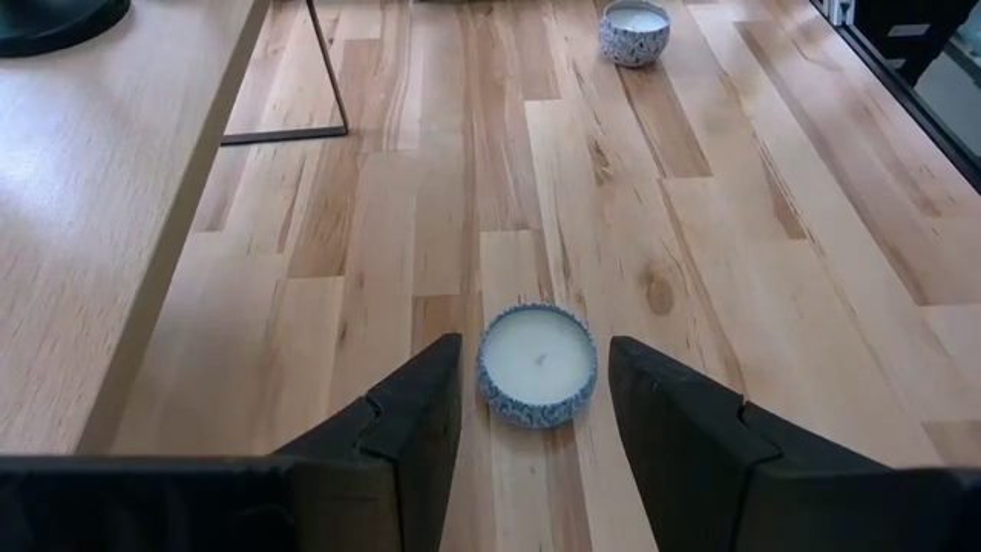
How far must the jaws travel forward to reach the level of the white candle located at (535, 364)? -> 12.9 cm.
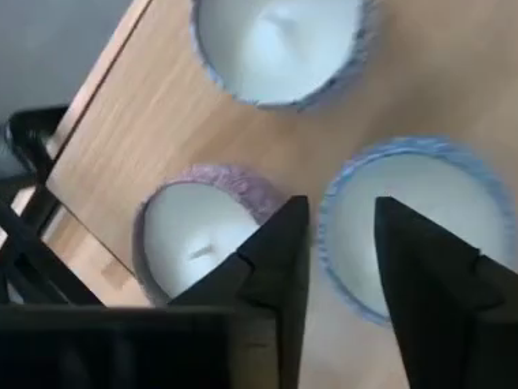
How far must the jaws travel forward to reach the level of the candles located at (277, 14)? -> 5.3 cm.
